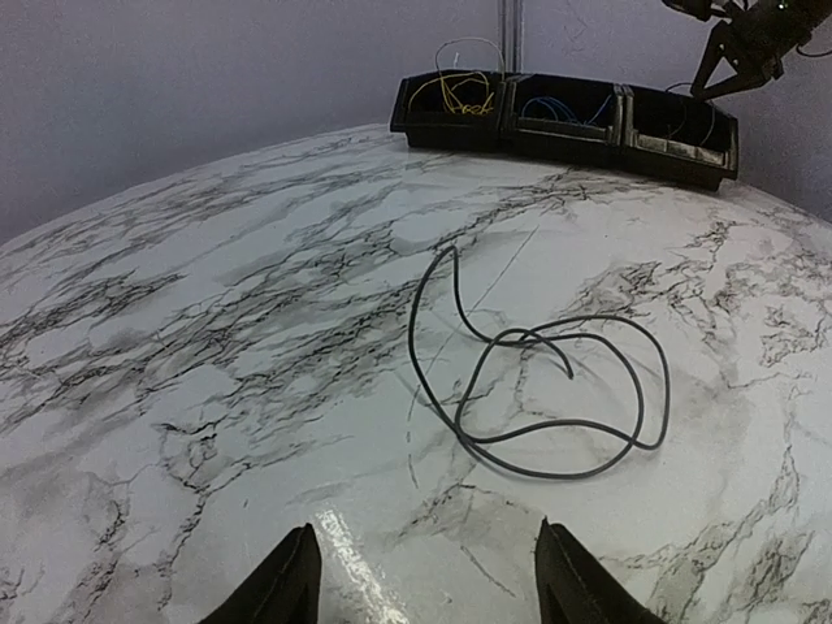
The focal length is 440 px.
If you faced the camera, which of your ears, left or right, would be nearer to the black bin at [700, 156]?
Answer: left
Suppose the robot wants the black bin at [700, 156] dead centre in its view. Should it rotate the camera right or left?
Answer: right
